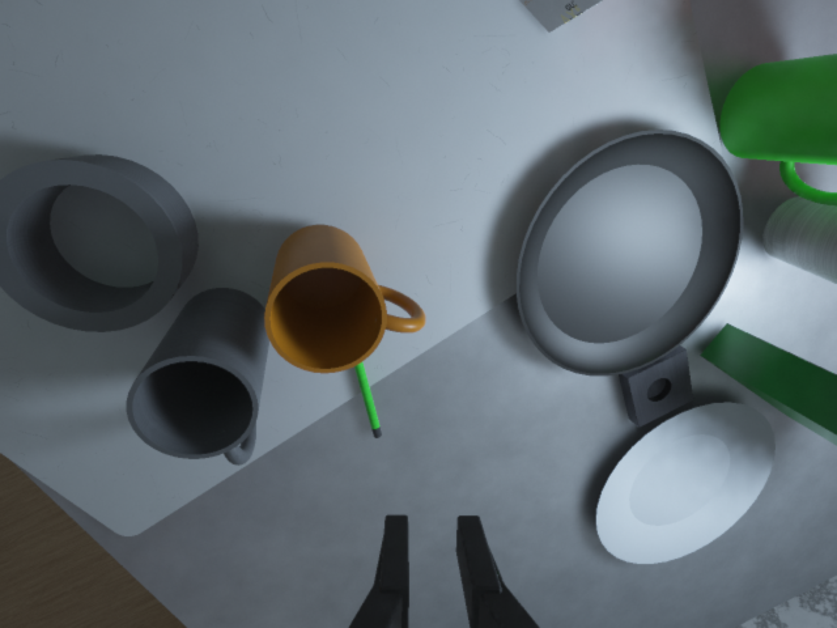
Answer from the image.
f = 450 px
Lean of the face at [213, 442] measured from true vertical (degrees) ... 0
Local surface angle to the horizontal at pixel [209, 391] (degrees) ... 90
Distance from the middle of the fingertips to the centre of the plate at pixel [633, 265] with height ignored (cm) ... 23.9
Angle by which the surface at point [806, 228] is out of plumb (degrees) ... 7
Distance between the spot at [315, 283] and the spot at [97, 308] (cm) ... 13.9
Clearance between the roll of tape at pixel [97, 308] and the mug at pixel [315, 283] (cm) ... 5.3
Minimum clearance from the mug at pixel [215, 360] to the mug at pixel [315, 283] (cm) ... 2.0
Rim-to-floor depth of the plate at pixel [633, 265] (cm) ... 1.6
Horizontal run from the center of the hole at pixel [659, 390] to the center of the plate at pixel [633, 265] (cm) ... 14.9
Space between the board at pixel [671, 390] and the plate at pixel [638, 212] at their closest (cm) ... 1.0
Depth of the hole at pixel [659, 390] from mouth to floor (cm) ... 0.8
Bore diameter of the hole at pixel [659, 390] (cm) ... 2.8
